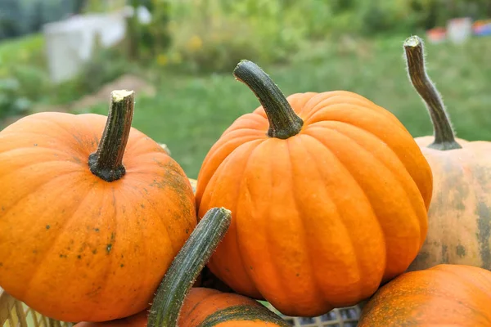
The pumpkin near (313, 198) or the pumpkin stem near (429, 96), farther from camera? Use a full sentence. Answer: Checking the pumpkin near (313, 198) against the pumpkin stem near (429, 96), the farther from the camera turns out to be the pumpkin stem.
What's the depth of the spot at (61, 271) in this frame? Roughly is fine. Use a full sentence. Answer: The spot at (61, 271) lies at roughly 67 cm from the camera.
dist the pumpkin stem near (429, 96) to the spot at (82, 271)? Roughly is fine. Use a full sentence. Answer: The distance of the pumpkin stem near (429, 96) from the spot at (82, 271) is about 42 cm.
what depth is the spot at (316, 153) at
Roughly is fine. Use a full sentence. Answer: Along the camera's viewing axis, the spot at (316, 153) is 71 cm out.
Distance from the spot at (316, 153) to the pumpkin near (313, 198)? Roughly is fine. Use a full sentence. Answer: The straight-line distance between the pumpkin near (313, 198) and the spot at (316, 153) is 4 cm.
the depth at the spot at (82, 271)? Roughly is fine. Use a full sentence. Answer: Relative to the camera, the spot at (82, 271) sits at a depth of 67 cm.
